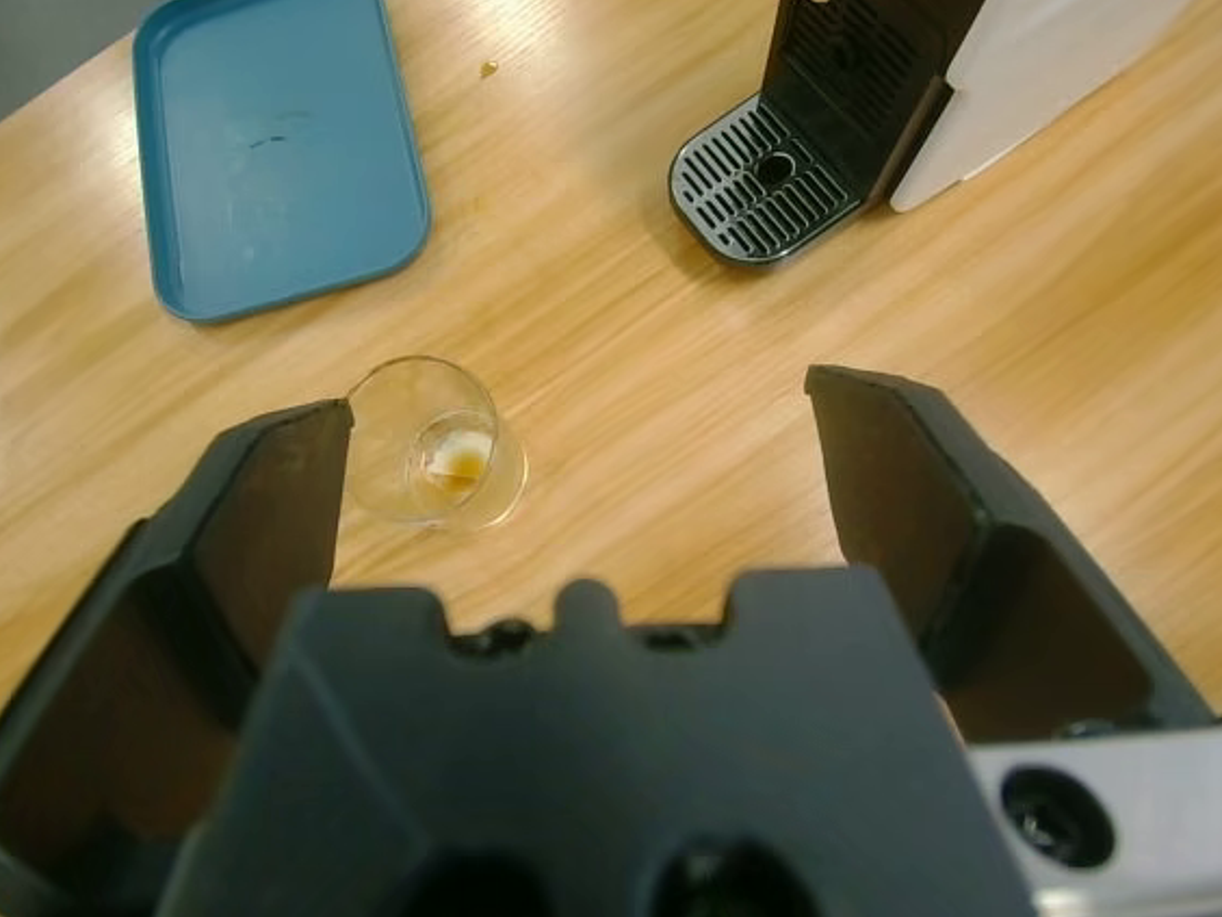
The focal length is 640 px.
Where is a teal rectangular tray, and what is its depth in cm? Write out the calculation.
Location: (274, 131)
Endpoints: (140, 166), (405, 101)
Size in the image = √((405 - 140)² + (166 - 101)²) = 273 px
Actual size ≈ 17.1 cm
Distance from the camera = focal length × actual size / size in the image = 640 × 17.1 / 273 = 40.1 cm
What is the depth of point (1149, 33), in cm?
31.2
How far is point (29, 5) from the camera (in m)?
1.494
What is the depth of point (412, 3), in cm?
41.2
